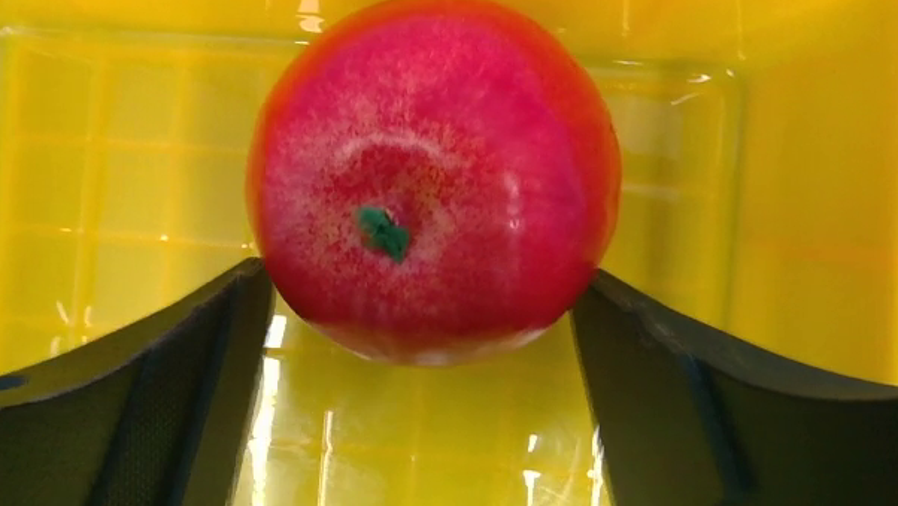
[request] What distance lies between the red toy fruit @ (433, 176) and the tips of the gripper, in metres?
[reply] 0.053 metres.
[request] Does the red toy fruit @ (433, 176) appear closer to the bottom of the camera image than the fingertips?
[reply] No.
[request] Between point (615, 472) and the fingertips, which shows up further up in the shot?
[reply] The fingertips.
